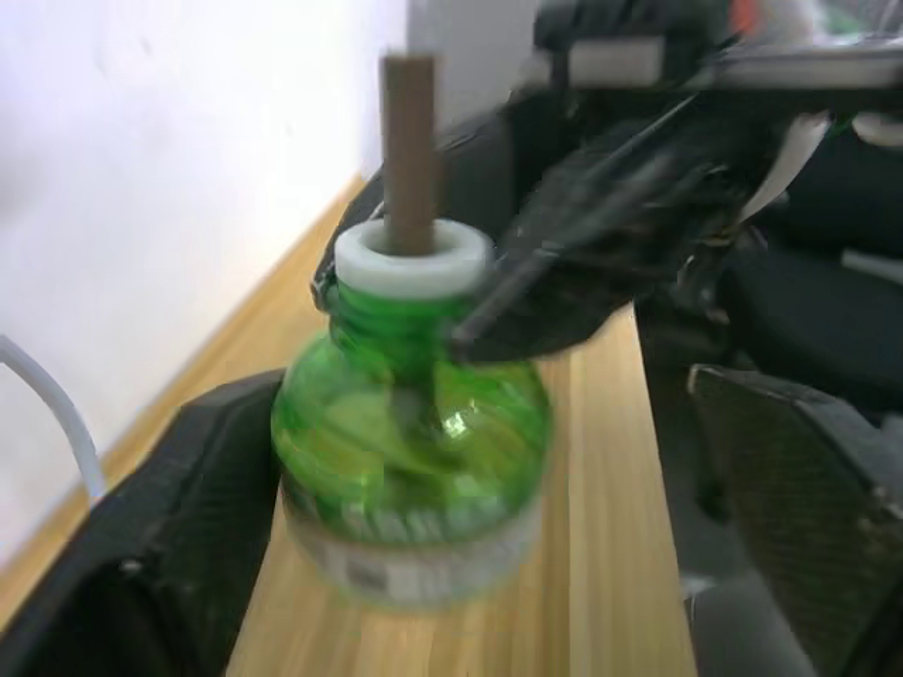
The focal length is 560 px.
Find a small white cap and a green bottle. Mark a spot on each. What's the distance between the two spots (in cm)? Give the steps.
Small white cap: at (449, 274), depth ≈ 7.6 cm
Green bottle: at (356, 419), depth ≈ 8.0 cm
Difference across the image ≈ 2.4 cm
Depth difference = 8.0 − 7.6 = 0.4 cm
Distance = √(difference across the image² + depth difference²) = √(2.4² + 0.4²) = 2.4 cm
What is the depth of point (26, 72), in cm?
19.2
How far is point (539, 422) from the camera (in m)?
0.086
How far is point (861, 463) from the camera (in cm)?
6.4
